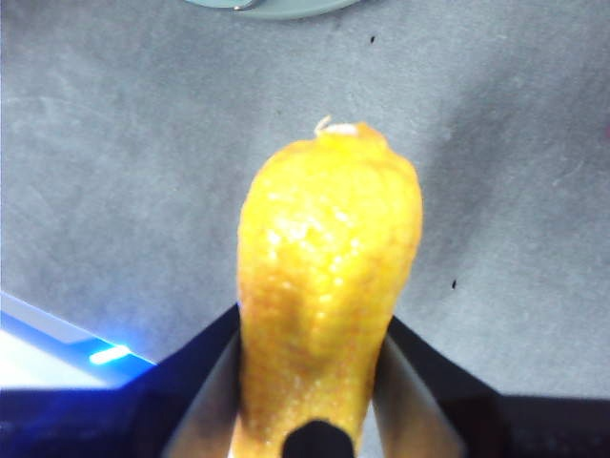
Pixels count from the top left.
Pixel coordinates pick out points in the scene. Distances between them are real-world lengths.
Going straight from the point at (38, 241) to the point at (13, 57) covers 13.2 cm.
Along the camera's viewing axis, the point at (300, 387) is 9.4 cm out.
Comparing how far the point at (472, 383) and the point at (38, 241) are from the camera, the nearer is the point at (472, 383).
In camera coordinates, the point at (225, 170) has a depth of 29.0 cm.
